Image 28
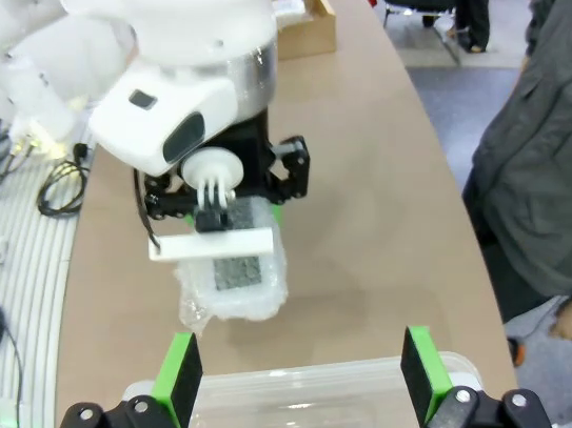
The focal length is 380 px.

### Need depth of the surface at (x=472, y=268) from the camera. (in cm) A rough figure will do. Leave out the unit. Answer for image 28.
46

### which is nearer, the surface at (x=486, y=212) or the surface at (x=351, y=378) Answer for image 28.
surface at (x=351, y=378)

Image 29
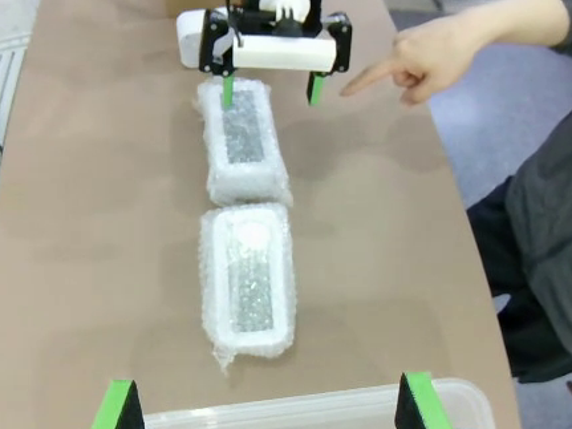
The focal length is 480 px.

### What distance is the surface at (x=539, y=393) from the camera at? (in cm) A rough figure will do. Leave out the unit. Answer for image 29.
138

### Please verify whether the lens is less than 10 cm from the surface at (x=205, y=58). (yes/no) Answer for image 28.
no

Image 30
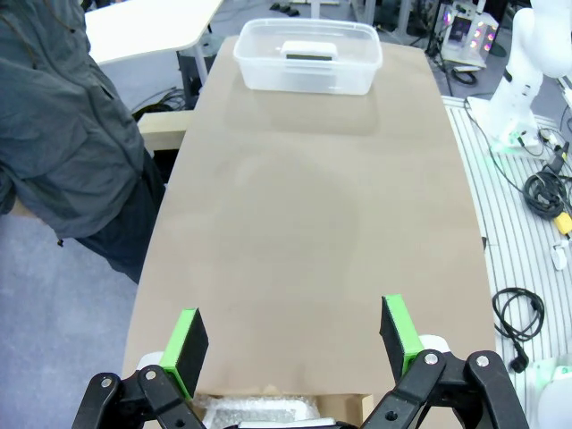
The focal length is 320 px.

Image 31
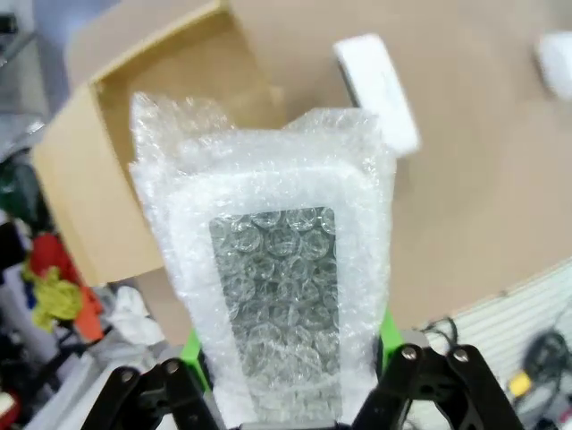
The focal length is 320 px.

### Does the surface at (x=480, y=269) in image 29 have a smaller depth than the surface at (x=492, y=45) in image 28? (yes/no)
yes

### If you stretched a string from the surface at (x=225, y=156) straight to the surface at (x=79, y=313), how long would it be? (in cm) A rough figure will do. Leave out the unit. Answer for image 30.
135

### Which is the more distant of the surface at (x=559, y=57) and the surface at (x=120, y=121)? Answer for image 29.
surface at (x=559, y=57)

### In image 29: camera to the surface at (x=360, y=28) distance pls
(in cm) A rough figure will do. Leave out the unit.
74

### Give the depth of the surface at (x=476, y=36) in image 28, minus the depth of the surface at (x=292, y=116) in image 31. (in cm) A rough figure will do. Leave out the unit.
170

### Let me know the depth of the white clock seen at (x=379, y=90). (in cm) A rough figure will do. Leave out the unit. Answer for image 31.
31

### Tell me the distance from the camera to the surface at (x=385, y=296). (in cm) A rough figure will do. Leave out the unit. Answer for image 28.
46

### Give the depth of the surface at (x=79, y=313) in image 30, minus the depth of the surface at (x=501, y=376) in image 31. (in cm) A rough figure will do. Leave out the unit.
75

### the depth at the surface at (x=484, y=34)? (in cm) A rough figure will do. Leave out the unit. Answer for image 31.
34

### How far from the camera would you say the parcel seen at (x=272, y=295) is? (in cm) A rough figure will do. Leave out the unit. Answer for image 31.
10

